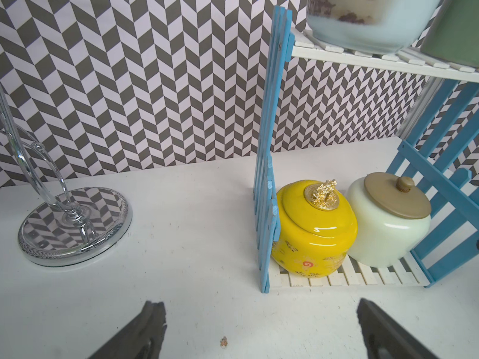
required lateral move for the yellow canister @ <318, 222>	Right
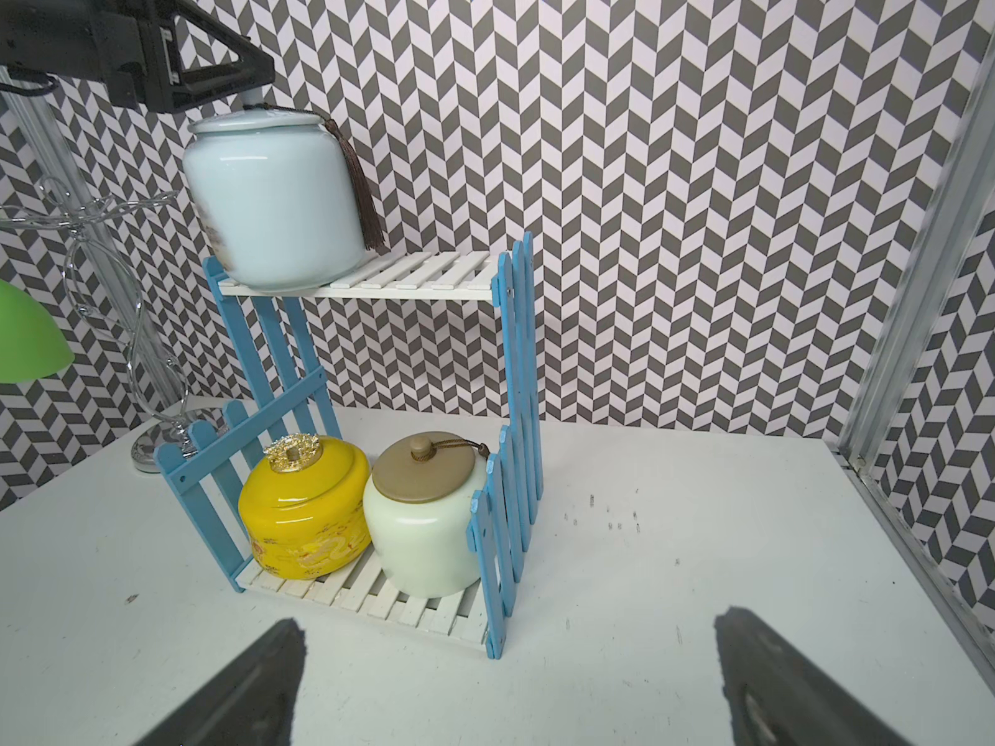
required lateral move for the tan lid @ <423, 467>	Left
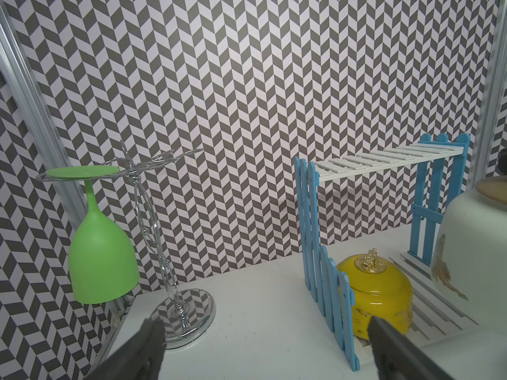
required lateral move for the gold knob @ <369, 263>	Right
